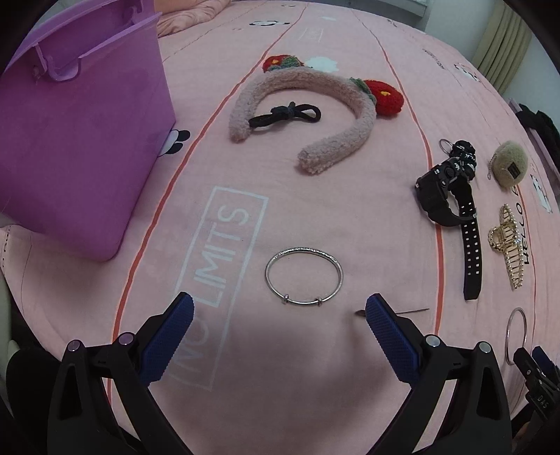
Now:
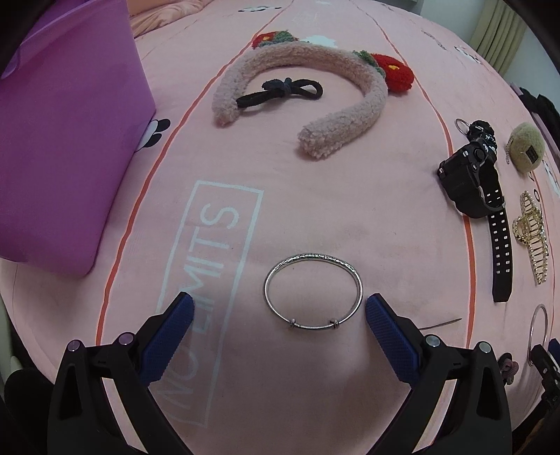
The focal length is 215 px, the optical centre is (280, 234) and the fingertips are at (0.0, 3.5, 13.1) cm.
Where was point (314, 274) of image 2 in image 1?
[306, 263]
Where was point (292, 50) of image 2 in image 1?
[297, 75]
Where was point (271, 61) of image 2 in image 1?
[278, 84]
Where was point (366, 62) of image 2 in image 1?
[360, 88]
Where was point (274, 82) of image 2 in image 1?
[280, 108]
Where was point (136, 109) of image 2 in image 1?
[160, 119]
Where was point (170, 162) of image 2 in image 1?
[191, 170]
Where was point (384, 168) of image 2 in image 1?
[367, 183]
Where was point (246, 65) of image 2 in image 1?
[257, 88]
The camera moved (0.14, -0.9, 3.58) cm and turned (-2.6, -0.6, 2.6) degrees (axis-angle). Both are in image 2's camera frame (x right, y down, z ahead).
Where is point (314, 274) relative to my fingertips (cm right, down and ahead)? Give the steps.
Match in image 1: (306, 263)
Lens distortion: small
Without the rotation = (306, 263) rotated by (2.6, 0.6, -2.6) degrees = (309, 252)
Shift in y = 252 - 274 = -22 px
Pixels from centre = 252 - 234 = 18 px
Depth = (focal length * move down - pixels from centre * move ahead) / shift = (215 * (-0.9) - 18 * 3.58) / (-22) = (-193.5 - 64.44) / (-22) = -257.94 / (-22) = 11.7 cm
Right of the camera = (x - centre x) * depth / focal length = (314 - 280) * 11.7 / 215 = 1.9 cm
Down from the camera = (y - centre y) * depth / focal length = (274 - 234) * 11.7 / 215 = 2.2 cm
Offset = (right, down, depth) - fingertips = (1.9, 2.2, 11.7) - (0.0, 3.5, 13.1) = (1.9, -1.3, -1.4) cm
Between the fingers? maybe
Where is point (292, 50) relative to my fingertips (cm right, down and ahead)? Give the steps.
Match in image 1: (297, 75)
Lens distortion: too large to triangulate
Estimated depth ≈ 17.0 cm
Right of the camera ≈ 1.3 cm
Down from the camera ≈ -20.0 cm
Offset = (right, down, depth) - fingertips = (1.3, -20.0, 17.0) - (0.0, 3.5, 13.1) = (1.3, -23.5, 3.9) cm
Between the fingers? no
